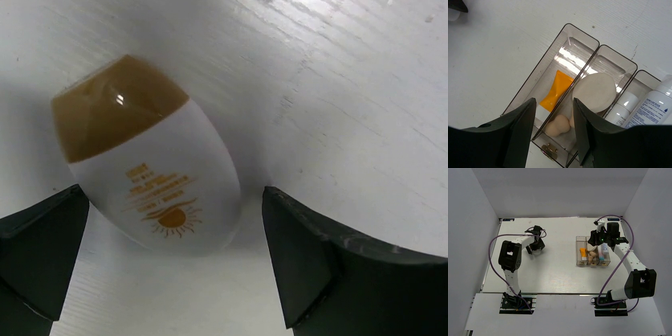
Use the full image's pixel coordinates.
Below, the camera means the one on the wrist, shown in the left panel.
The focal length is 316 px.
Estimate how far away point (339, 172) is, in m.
0.144
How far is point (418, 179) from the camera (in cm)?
14.5
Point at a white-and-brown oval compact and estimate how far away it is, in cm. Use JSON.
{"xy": [147, 155], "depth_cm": 12.3}
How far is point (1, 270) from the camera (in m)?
0.080
